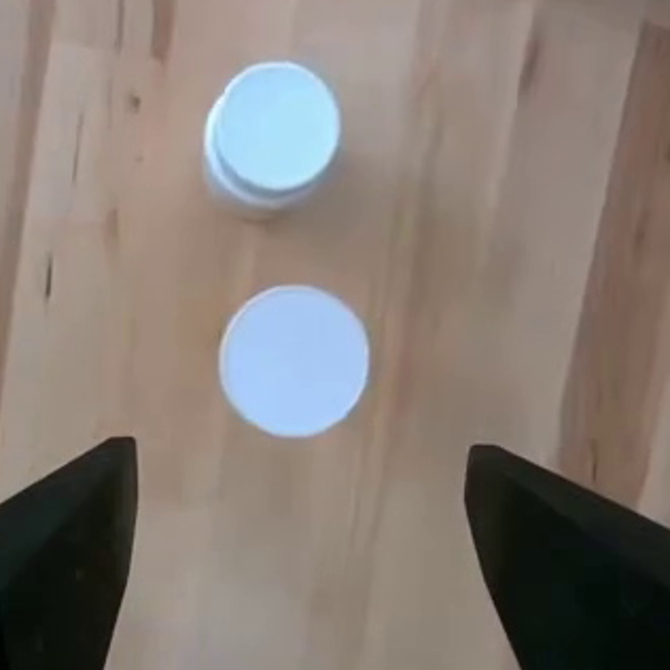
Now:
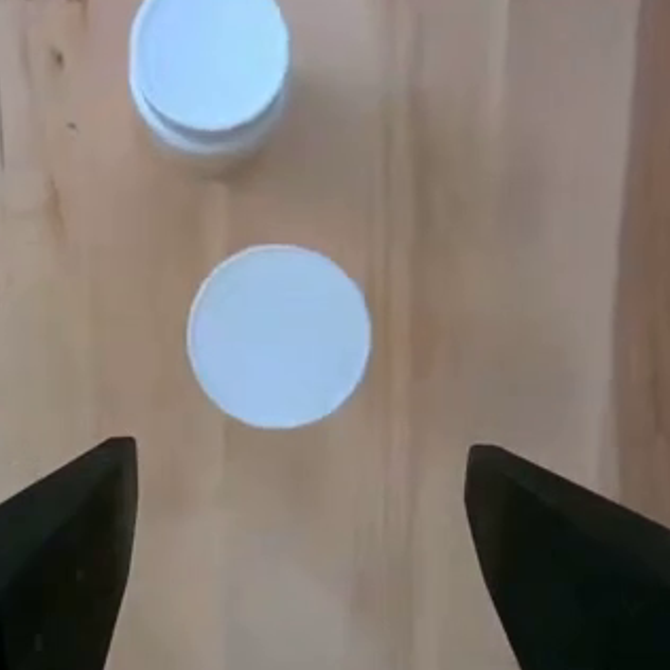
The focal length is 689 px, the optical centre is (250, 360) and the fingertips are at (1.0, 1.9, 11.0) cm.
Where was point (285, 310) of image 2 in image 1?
[306, 340]
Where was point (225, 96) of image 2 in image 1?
[283, 163]
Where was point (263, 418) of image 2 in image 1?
[279, 426]
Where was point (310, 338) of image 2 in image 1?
[323, 365]
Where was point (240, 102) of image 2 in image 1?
[294, 171]
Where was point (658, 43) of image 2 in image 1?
[629, 166]
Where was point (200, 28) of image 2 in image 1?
[273, 109]
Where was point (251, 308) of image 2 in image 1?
[279, 335]
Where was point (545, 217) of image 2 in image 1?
[521, 292]
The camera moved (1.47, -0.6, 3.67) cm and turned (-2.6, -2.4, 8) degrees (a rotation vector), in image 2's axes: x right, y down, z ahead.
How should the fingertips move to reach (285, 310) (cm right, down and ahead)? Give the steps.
Same point in image 1: (306, 340)
Lens distortion: small
With the camera's turn undone = (306, 340) rotated by (2.6, 2.4, -8) degrees = (330, 299)
Shift in x = 330 − 285 = 45 px
Pixels from centre = 330 − 250 = 80 px
Depth = (focal length × move right − pixels from centre × move ahead) ÷ shift = (689 × 1.47 − 80 × 3.67) ÷ 45 = (1012.83 − 293.6) ÷ 45 = 719.23 ÷ 45 = 16.0 cm
Right of the camera = (x − centre x) × depth ÷ focal length = (285 − 250) × 16.0 ÷ 689 = 0.8 cm
Down from the camera = (y − centre y) × depth ÷ focal length = (310 − 360) × 16.0 ÷ 689 = -1.2 cm
From the fingertips = (right, down, depth) − fingertips = (0.8, -1.2, 16.0) − (1.0, 1.9, 11.0) = (-0.2, -3.1, 5.0) cm
Between the fingers? no
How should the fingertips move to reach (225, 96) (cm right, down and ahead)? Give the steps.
Same point in image 1: (283, 163)
Lens distortion: small
With the camera's turn undone = (283, 163) rotated by (2.6, 2.4, -8) degrees = (282, 124)
Shift in x = 282 − 225 = 57 px
Pixels from centre = 282 − 250 = 32 px
Depth = (focal length × move right − pixels from centre × move ahead) ÷ shift = (689 × 1.47 − 32 × 3.67) ÷ 57 = (1012.83 − 117.44) ÷ 57 = 895.39 ÷ 57 = 15.7 cm
Right of the camera = (x − centre x) × depth ÷ focal length = (225 − 250) × 15.7 ÷ 689 = -0.6 cm
Down from the camera = (y − centre y) × depth ÷ focal length = (96 − 360) × 15.7 ÷ 689 = -6.0 cm
From the fingertips = (right, down, depth) − fingertips = (-0.6, -6.0, 15.7) − (1.0, 1.9, 11.0) = (-1.6, -7.9, 4.7) cm
Between the fingers? no
